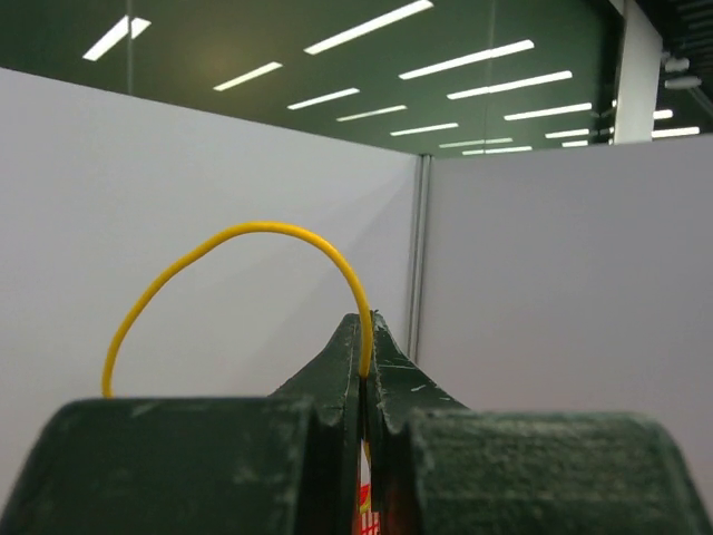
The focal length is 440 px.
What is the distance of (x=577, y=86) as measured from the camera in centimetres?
280.2

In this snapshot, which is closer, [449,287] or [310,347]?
[310,347]

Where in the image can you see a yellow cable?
(238, 231)

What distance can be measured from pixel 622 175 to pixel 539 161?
0.511ft

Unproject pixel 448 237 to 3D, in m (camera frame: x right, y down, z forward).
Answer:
(0.205, -0.072, 1.038)

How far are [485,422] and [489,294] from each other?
97.3 centimetres

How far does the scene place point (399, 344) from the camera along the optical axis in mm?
1080

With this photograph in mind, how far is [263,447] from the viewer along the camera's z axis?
0.032 metres

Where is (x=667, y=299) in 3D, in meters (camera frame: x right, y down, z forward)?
(0.516, 0.052, 0.727)

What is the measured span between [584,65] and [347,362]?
3366mm

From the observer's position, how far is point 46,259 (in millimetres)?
580

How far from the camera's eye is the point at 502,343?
3.104 feet

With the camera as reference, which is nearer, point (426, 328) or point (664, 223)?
point (664, 223)

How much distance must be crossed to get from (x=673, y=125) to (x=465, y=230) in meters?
3.584

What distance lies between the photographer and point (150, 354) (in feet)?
2.282

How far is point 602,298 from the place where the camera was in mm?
801

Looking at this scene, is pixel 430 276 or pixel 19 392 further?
pixel 430 276

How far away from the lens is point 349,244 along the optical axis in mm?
929
